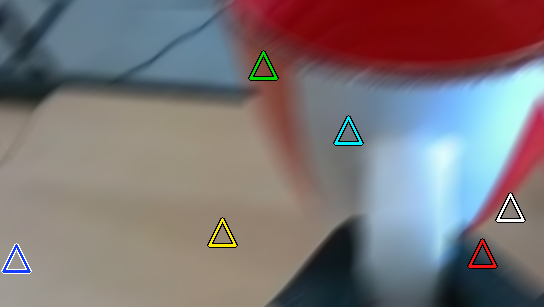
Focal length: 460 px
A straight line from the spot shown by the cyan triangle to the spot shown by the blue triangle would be 22.3 centimetres long.
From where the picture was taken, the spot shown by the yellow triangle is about 24.2 centimetres away.
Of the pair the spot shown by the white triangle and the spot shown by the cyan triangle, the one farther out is the spot shown by the white triangle.
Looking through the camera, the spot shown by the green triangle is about 9.4 centimetres away.
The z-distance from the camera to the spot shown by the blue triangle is 25.2 centimetres.
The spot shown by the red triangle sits 7.8 centimetres from the camera.
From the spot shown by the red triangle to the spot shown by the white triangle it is 16.3 centimetres.
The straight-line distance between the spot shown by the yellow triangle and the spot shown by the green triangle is 16.1 centimetres.
